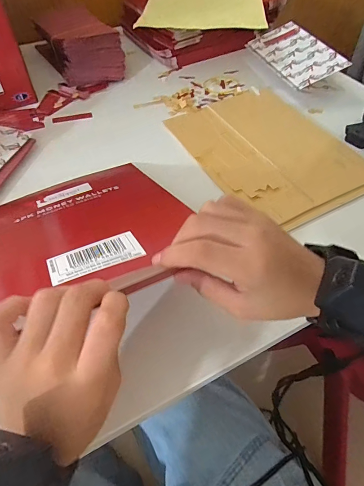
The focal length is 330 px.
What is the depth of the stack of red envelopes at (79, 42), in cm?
57.3
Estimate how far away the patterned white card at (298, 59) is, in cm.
55.2
